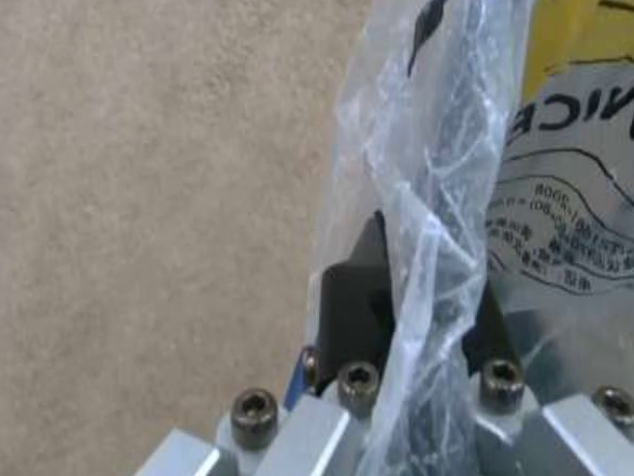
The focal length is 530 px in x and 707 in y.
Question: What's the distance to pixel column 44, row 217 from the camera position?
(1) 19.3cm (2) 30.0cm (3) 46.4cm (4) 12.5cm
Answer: (3)

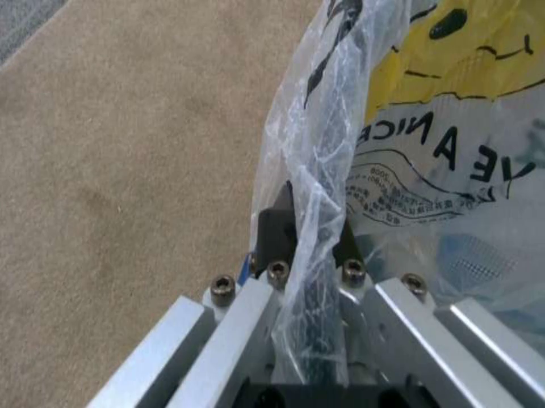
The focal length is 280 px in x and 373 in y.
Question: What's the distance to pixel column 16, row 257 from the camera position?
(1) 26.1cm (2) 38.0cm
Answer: (2)

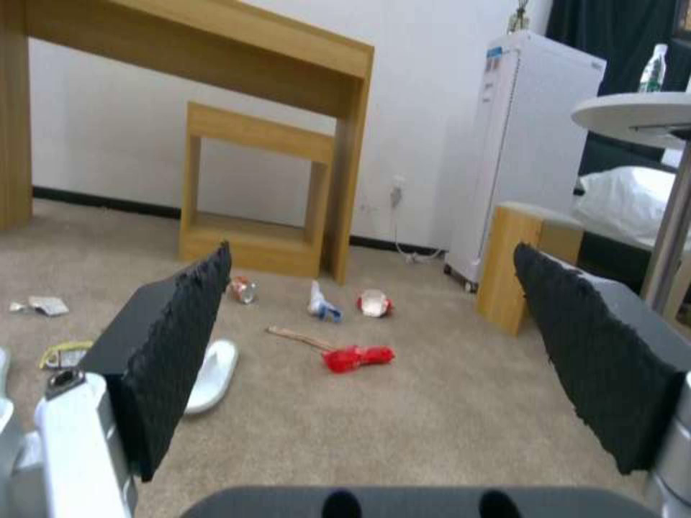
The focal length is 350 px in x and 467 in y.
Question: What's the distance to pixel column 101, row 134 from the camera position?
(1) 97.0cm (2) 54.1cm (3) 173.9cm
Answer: (3)

